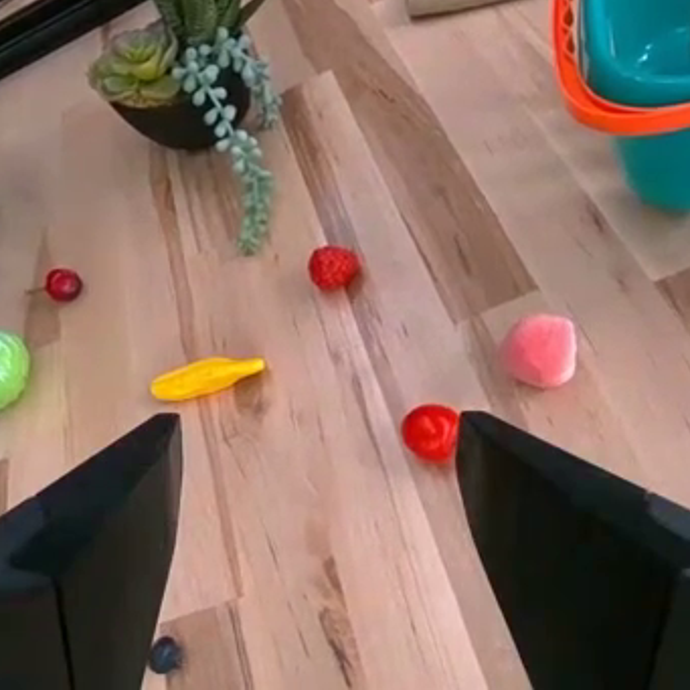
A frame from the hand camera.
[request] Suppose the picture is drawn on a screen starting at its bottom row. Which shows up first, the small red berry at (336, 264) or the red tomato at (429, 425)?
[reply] the red tomato
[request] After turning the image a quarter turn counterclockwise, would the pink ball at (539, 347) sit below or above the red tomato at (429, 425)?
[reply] above
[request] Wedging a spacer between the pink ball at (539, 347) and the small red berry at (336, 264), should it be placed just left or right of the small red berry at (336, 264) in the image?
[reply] right
